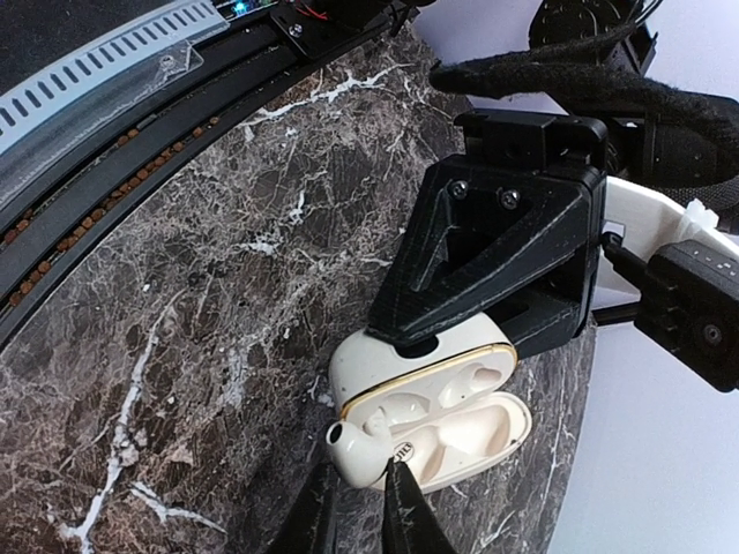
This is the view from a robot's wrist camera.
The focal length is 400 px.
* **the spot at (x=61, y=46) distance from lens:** 19.3 centimeters
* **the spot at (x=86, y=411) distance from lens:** 18.2 centimeters
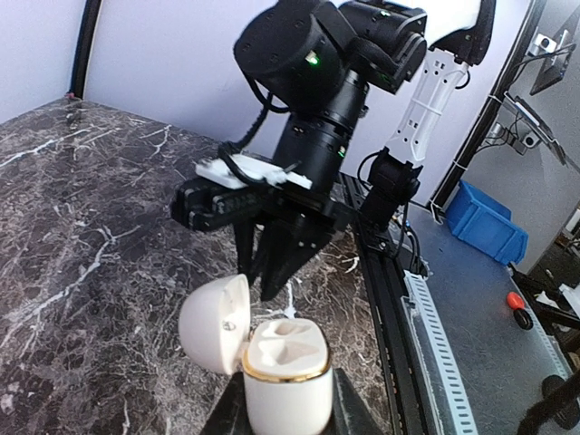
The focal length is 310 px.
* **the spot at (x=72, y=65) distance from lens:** 60.4 centimeters
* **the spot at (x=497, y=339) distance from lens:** 41.2 centimeters
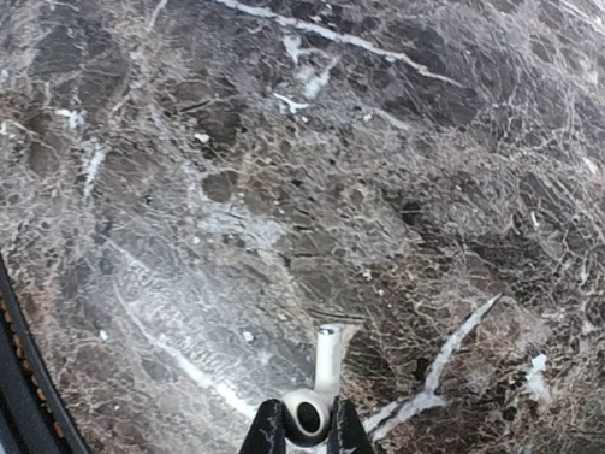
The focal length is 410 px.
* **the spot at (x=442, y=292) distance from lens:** 15.0 centimeters
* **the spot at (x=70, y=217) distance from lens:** 19.5 centimeters
